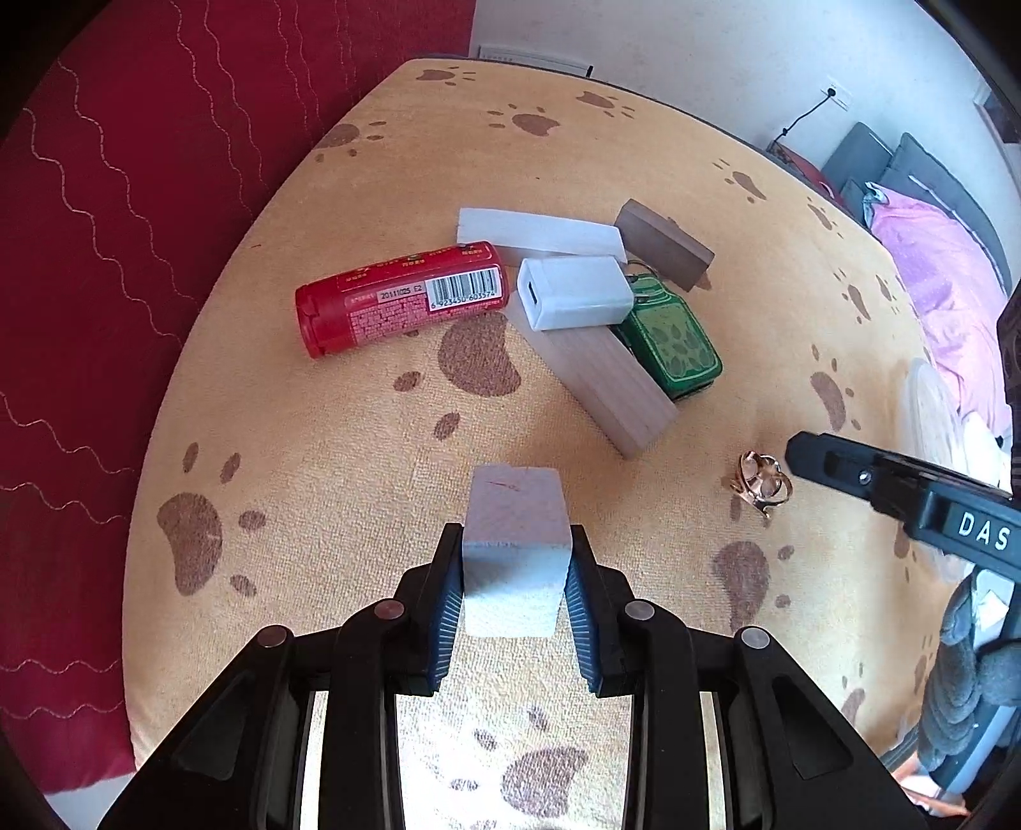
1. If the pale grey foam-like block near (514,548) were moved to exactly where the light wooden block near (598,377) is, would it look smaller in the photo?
yes
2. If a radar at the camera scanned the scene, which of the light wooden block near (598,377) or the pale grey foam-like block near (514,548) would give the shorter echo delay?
the pale grey foam-like block
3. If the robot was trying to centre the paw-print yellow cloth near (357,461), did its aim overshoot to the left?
no
